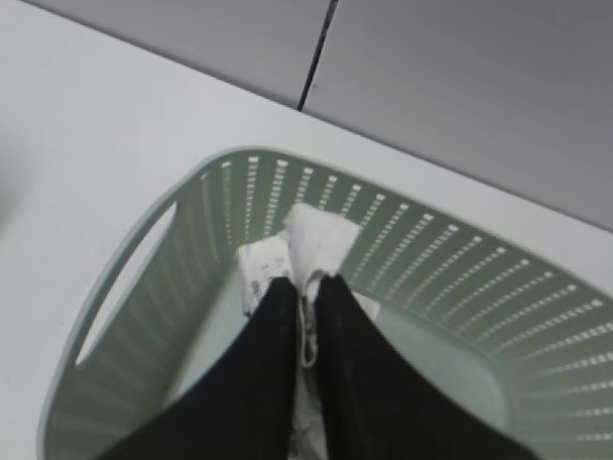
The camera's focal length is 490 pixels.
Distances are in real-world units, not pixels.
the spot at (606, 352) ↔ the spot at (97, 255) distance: 23.1 cm
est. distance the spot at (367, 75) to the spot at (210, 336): 16.1 cm
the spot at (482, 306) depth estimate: 22.8 cm
